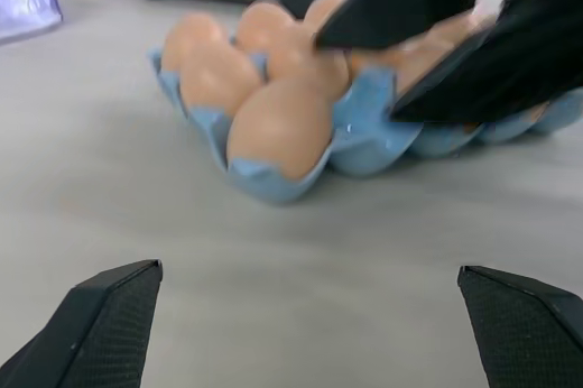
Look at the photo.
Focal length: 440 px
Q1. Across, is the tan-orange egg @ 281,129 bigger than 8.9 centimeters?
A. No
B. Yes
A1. A

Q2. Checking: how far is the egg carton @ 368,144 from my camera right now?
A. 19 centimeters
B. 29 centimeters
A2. A

